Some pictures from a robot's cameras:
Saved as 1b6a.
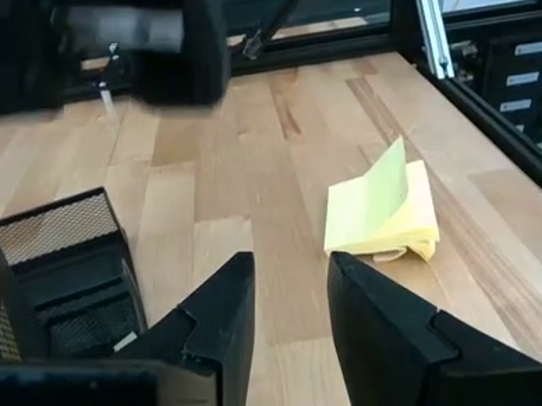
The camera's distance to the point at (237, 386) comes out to 8 centimeters.
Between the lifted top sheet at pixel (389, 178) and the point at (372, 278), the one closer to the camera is the point at (372, 278).
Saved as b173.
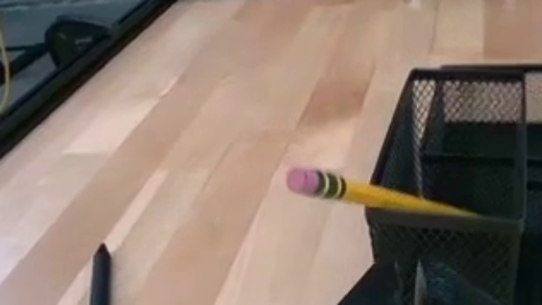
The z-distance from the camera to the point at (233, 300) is 30 centimeters.
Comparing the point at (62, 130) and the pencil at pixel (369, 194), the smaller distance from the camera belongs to the pencil at pixel (369, 194).
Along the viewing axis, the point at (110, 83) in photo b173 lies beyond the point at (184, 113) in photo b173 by 8 centimeters.
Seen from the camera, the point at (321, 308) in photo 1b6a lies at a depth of 30 centimeters.
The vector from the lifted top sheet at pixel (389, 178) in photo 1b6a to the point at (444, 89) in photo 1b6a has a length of 27 centimeters.
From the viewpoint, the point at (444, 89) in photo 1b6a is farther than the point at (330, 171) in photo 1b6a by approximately 12 centimeters.
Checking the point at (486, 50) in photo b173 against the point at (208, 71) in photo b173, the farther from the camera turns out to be the point at (208, 71) in photo b173.
